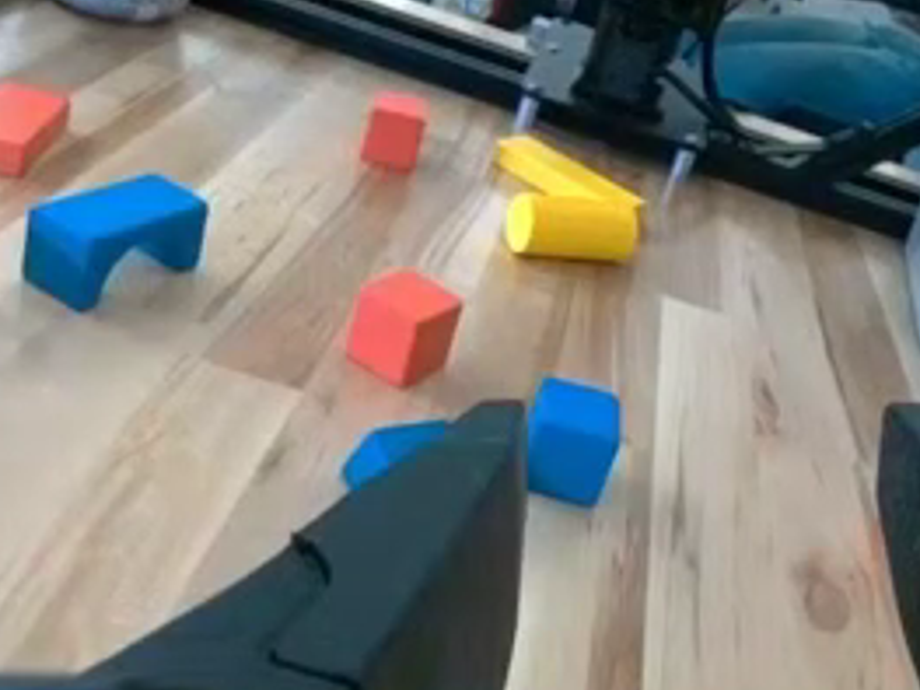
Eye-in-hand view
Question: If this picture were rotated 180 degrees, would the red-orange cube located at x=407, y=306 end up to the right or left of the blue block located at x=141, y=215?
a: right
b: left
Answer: b: left

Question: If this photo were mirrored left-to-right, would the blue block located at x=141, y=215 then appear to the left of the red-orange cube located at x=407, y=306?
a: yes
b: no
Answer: b: no

